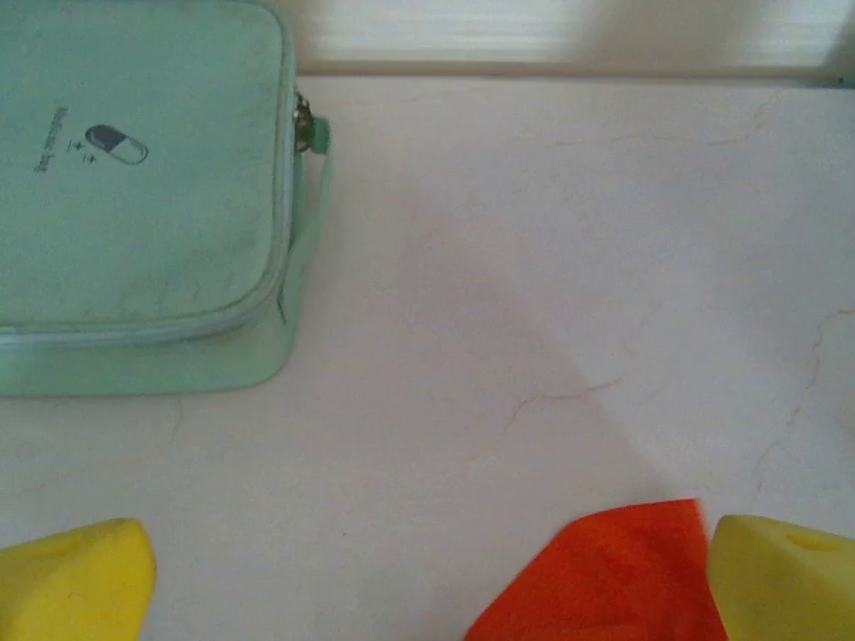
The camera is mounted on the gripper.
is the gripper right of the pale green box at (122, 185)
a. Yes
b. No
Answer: a
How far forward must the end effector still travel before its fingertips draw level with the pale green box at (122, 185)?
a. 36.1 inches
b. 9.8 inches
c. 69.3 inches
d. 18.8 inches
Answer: b
